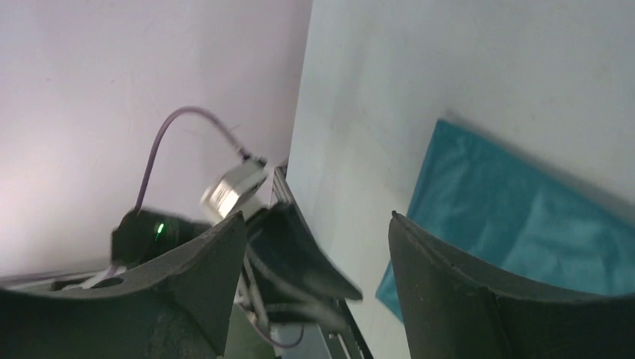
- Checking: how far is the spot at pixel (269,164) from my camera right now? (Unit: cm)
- That's 86.4cm.
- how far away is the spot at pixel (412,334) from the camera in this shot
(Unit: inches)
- Maybe 4.3in.
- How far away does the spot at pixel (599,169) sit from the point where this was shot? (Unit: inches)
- About 7.9in.
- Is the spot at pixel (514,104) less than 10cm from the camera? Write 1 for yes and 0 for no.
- 0
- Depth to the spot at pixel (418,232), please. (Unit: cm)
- 11.3cm from the camera.
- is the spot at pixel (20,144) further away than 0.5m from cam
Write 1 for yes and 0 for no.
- 1
